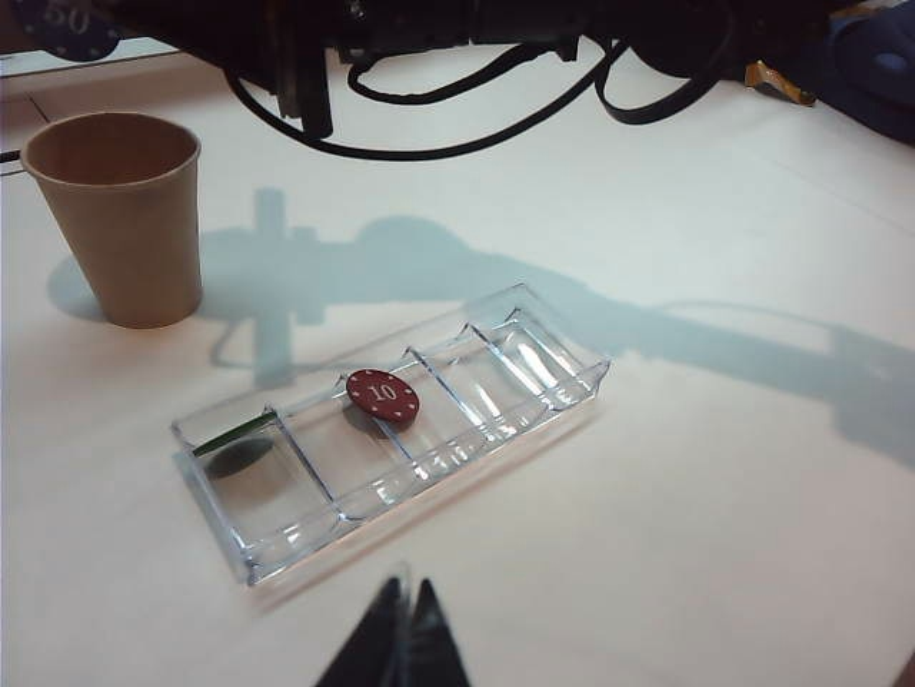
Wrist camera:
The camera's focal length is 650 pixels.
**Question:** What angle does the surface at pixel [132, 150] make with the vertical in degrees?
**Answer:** 21 deg

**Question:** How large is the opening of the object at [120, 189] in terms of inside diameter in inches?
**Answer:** 2.6 in

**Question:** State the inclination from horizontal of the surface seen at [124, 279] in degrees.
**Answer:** 82 deg

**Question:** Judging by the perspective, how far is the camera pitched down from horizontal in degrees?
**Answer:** 43 deg

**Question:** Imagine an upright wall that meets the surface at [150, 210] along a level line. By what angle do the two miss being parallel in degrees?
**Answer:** 10 deg

